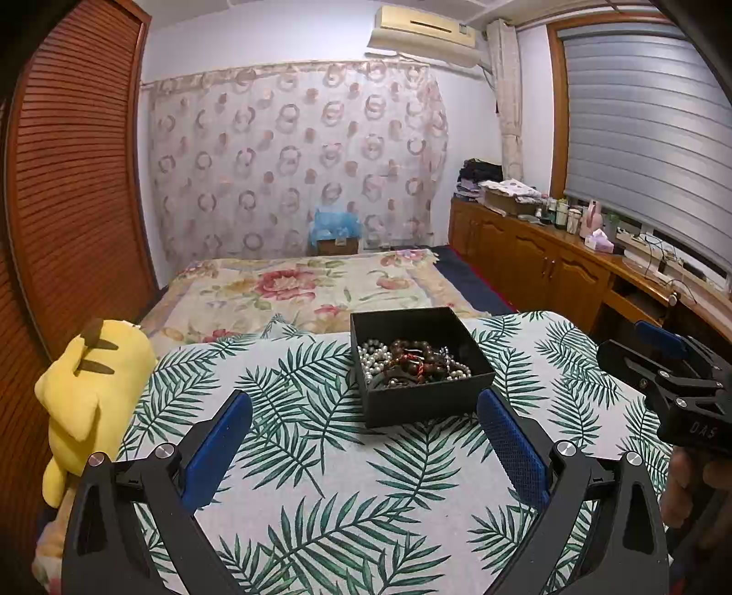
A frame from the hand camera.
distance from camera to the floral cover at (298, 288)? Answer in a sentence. Relative to the camera, the floral cover at (298, 288) sits at a depth of 1.15 m.
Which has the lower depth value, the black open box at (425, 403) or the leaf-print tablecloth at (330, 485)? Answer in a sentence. Of the black open box at (425, 403) and the leaf-print tablecloth at (330, 485), the camera is closer to the leaf-print tablecloth.
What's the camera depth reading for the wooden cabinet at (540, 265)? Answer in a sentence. The wooden cabinet at (540, 265) lies at roughly 1.36 m from the camera.
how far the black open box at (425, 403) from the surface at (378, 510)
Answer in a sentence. The straight-line distance between the black open box at (425, 403) and the surface at (378, 510) is 0.11 m.
